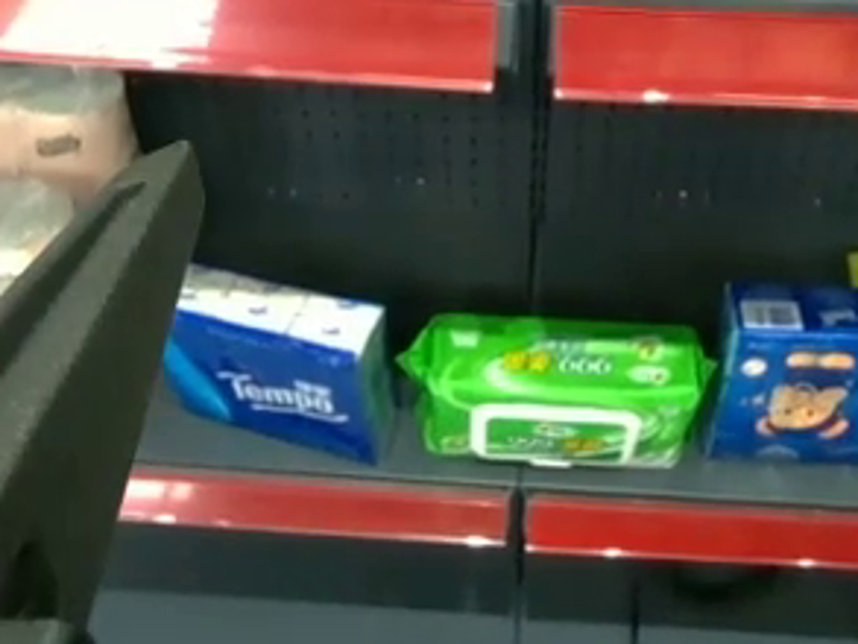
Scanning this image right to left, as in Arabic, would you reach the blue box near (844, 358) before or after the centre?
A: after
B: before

B

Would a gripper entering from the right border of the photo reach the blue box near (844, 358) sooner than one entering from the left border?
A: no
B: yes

B

